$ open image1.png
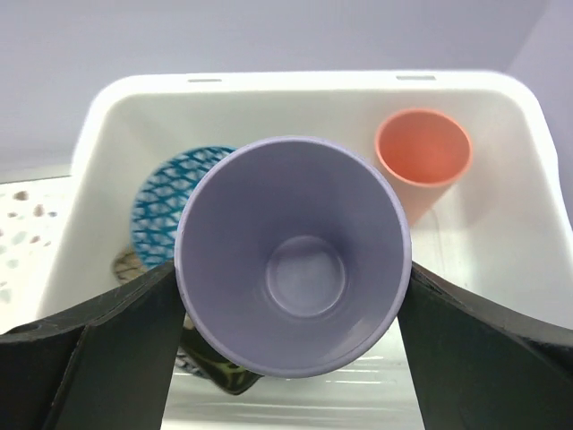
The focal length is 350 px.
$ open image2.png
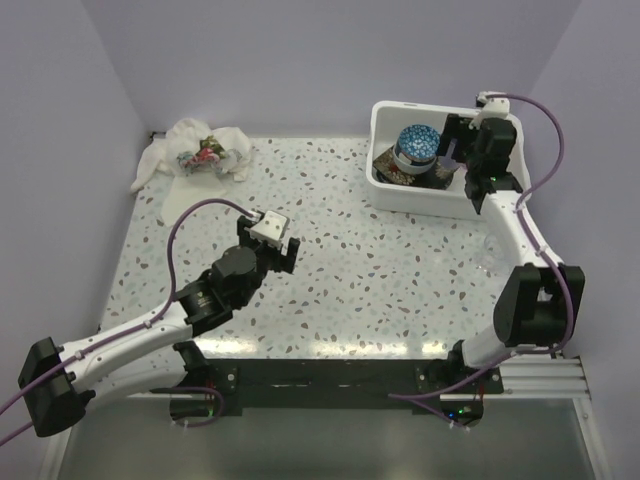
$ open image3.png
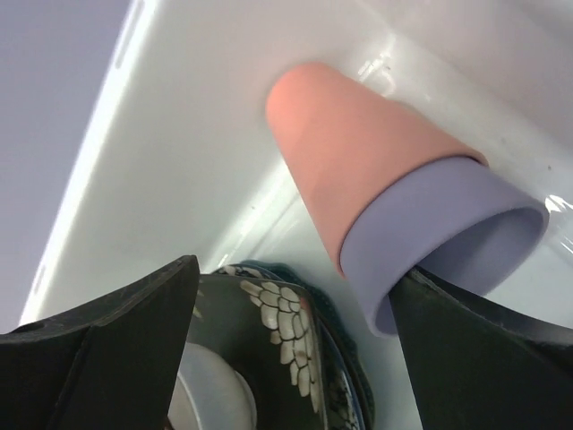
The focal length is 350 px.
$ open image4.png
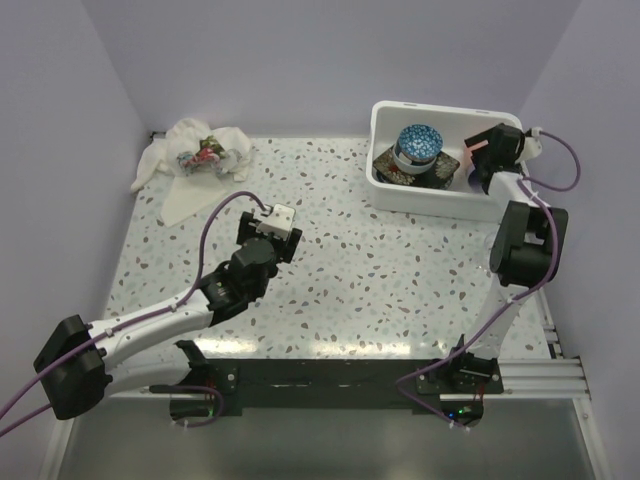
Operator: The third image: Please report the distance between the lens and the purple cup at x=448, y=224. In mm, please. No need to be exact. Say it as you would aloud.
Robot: one hundred fourteen millimetres
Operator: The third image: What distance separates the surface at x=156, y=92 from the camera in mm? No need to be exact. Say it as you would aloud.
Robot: one hundred ninety-six millimetres
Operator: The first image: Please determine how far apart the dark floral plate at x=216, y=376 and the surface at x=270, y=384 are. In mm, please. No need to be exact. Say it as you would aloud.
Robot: eighty-five millimetres
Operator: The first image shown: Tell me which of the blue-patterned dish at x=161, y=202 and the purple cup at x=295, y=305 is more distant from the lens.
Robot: the blue-patterned dish
